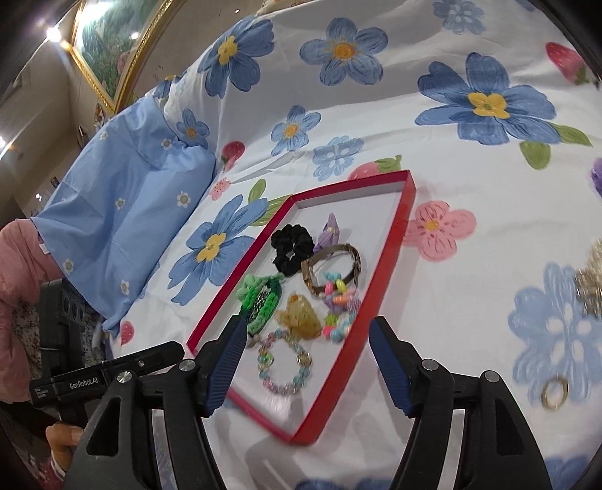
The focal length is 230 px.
The spot at pixel 418,224 is how far from the camera? No need to be exact. Answer: 21 cm.
Work out how far the blue pillow at pixel 123,210 is from the camera's viewpoint. No need to be exact. Answer: 62 cm.
Tell me the distance from the viewpoint to the spot at pixel 465,211. No need to be exact. Answer: 19 cm.
What is the direct line distance between the spot at pixel 383,431 and the blue pillow at pixel 123,210? No need to be exact. Answer: 90 cm.
